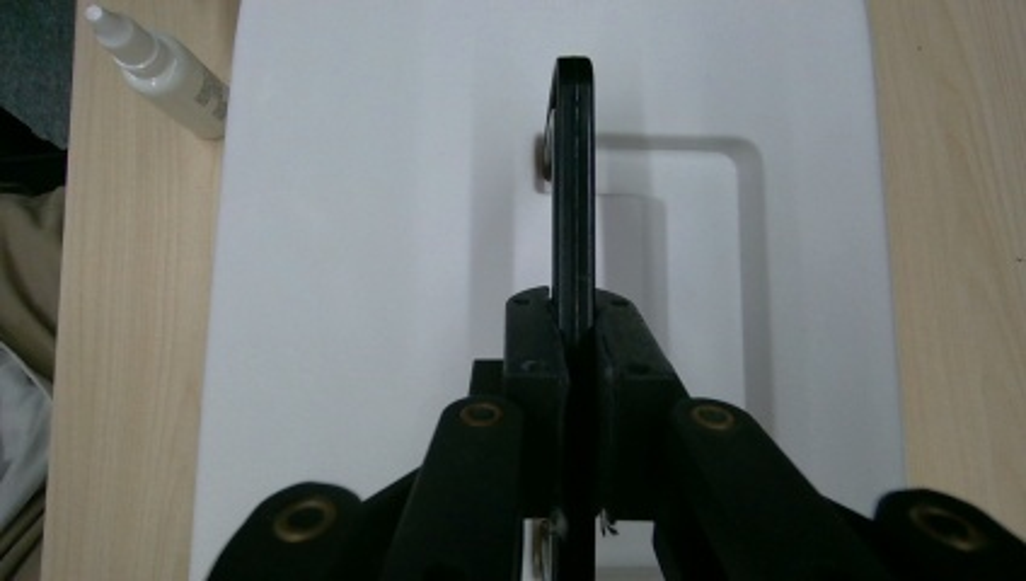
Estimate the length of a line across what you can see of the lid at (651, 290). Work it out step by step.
Physical span ≈ 17.6 cm
Edge pixels: (214, 290), (889, 290)
Apparent span = 889 - 214 = 675 px
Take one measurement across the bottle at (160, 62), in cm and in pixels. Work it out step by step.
Physical span ≈ 2.9 cm
Edge pixels: (138, 93), (176, 42)
Apparent span = sqrt((176 - 138)^2 + (93 - 42)^2) = 64 px
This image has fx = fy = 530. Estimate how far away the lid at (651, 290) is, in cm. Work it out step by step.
Distance from the camera = focal length * physical span / apparent span = 530 * 17.6 / 675 = 13.8 cm
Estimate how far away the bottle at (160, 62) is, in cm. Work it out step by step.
Distance from the camera = focal length * physical span / apparent span = 530 * 2.9 / 64 = 24.0 cm
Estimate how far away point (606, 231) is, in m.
0.13
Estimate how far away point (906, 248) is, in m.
0.28
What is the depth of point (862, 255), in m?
0.14
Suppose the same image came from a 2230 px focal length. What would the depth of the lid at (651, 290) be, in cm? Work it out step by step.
Distance from the camera = focal length * physical span / apparent span = 2230 * 17.6 / 675 = 58.1 cm
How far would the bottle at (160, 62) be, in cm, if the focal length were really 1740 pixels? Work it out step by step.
Distance from the camera = focal length * physical span / apparent span = 1740 * 2.9 / 64 = 78.8 cm
